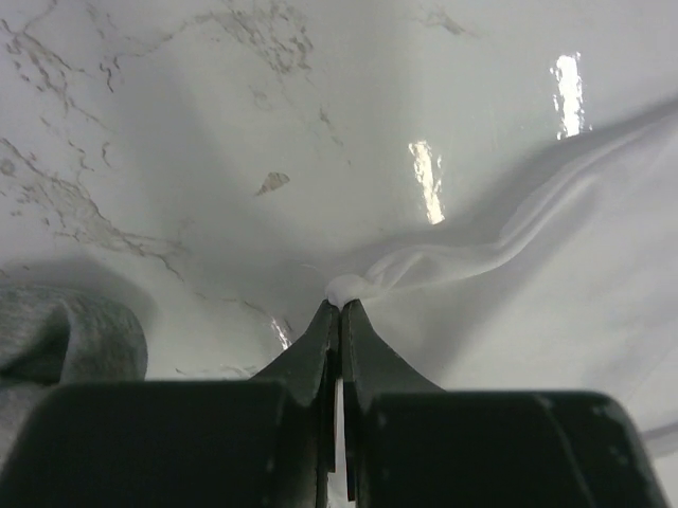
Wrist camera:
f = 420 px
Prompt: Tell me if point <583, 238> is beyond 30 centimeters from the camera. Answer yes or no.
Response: No.

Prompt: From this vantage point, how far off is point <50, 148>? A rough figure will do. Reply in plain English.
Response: 12 centimeters or so.

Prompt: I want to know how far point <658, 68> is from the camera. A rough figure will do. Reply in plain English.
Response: Approximately 15 centimeters.

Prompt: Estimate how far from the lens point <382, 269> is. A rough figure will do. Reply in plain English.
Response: Around 16 centimeters.

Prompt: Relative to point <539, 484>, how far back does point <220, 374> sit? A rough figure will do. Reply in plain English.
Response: Just about 13 centimeters.

